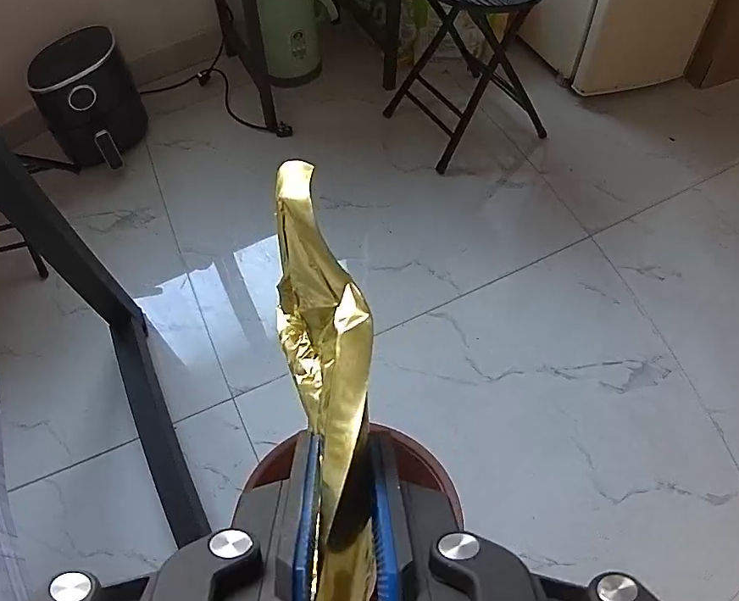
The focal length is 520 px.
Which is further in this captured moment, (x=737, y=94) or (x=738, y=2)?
(x=737, y=94)

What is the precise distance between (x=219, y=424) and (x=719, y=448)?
3.105ft

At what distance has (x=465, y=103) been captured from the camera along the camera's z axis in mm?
1201

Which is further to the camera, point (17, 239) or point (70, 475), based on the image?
point (17, 239)

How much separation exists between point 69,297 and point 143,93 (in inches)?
25.08

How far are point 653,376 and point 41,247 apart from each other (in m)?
1.070

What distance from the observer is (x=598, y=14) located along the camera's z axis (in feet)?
3.314

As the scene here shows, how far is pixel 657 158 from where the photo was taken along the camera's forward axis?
3.788ft

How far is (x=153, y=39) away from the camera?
3.926ft

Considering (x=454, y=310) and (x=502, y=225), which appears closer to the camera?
(x=454, y=310)

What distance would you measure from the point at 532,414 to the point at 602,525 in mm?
237

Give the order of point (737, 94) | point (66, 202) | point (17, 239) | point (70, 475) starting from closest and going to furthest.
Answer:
1. point (70, 475)
2. point (17, 239)
3. point (66, 202)
4. point (737, 94)

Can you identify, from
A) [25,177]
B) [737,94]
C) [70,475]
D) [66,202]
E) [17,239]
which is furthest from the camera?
[737,94]

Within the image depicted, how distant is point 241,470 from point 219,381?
168 millimetres

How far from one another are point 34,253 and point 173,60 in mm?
658

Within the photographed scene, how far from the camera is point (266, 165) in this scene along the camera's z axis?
112.2 cm

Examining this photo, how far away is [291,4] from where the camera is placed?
1043mm

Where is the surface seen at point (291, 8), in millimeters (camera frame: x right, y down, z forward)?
(-169, -670, 1055)

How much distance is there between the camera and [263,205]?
3.510 feet

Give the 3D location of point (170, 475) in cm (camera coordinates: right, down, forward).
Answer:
(-30.9, 27.5, 74.2)

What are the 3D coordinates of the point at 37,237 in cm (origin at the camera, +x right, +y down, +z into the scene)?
(-46.6, -9.1, 62.6)

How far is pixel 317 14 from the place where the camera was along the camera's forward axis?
1159 mm

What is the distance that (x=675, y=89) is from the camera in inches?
51.07
